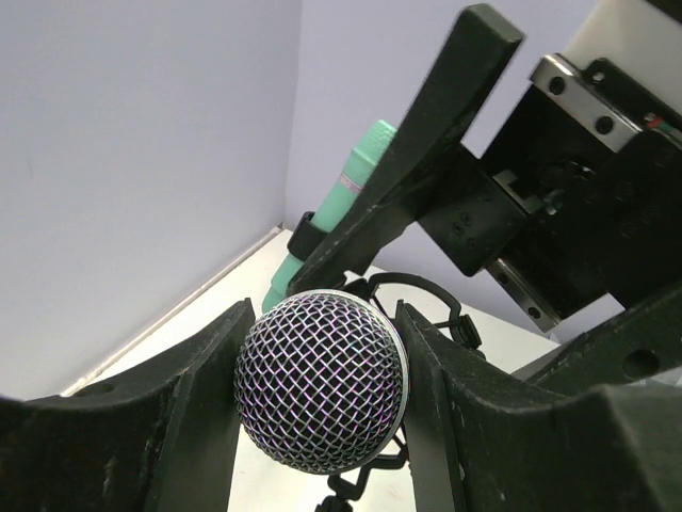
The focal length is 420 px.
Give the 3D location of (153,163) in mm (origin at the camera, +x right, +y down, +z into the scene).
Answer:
(-273, -140, 596)

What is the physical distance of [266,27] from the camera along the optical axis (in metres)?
0.707

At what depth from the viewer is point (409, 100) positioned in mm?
785

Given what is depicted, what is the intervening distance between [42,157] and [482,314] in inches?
31.12

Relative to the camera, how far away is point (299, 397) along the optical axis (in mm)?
99

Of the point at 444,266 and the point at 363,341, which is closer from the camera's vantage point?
the point at 363,341

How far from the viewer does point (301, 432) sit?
0.099 metres

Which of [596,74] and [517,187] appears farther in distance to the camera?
[517,187]

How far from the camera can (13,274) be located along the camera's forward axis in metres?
0.468

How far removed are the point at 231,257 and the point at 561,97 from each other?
0.819m

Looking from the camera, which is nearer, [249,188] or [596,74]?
[596,74]

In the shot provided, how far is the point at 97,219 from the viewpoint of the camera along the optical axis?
542mm

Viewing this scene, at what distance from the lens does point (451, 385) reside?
78mm

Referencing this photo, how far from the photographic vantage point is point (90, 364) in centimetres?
62.9

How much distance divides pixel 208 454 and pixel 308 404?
0.083ft

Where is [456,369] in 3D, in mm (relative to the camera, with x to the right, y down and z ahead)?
(24, 23, 87)

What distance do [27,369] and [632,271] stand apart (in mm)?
655
